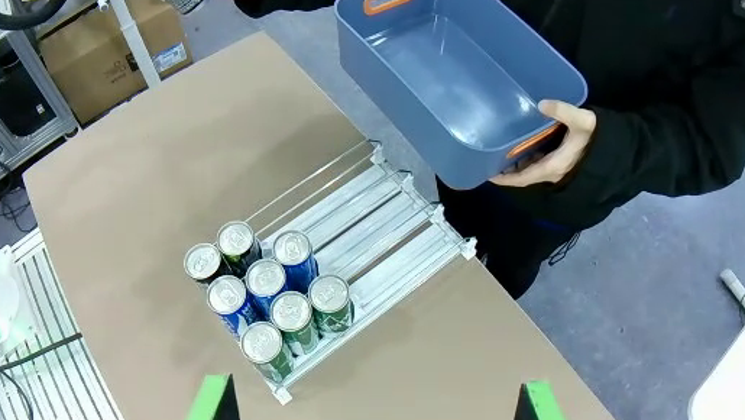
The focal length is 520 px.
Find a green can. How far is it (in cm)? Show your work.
Pixel: (264, 348)
Endpoints: (255, 365), (283, 337)
Size in pixels = sqrt((283 - 255)^2 + (365 - 337)^2) = 40 px
True size ≈ 4.8 cm
Distance from the camera = focal length * true size / size in pixels = 520 * 4.8 / 40 = 62.4 cm
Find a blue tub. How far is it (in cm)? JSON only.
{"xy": [444, 58], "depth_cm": 66.9}
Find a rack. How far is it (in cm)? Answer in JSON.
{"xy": [376, 236], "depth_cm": 82.7}
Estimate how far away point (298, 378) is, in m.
0.736
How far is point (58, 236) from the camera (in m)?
0.833
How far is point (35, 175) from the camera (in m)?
0.889
